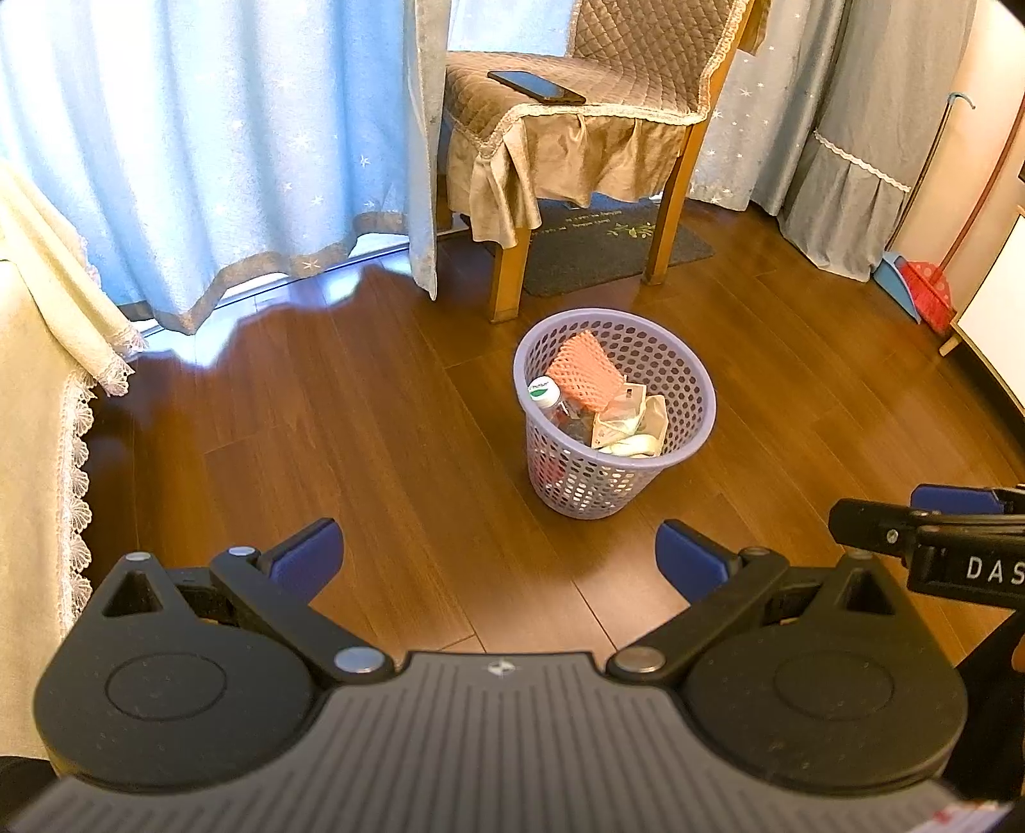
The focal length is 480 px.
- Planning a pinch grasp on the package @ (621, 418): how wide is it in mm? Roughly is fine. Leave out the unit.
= 49
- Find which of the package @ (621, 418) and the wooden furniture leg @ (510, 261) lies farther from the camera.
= wooden furniture leg
